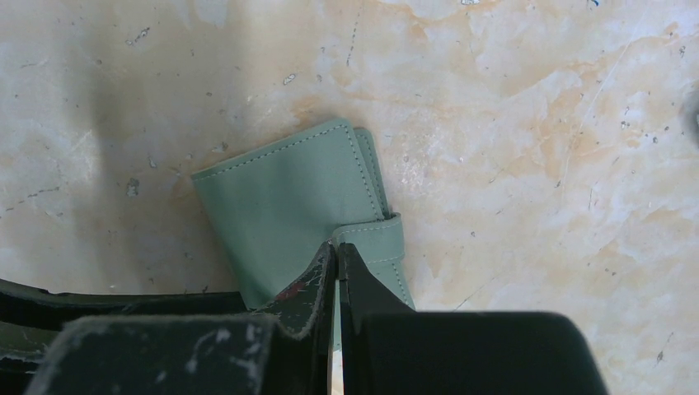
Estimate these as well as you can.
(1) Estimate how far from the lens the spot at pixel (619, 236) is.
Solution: About 7.7in.
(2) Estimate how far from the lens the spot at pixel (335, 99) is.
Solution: About 6.3in.
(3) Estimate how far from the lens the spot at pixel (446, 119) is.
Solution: About 6.6in.
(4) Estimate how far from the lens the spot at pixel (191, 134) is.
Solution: About 6.2in.
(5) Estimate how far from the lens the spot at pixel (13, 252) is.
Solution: About 6.4in.
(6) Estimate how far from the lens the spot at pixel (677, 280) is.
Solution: About 8.2in.
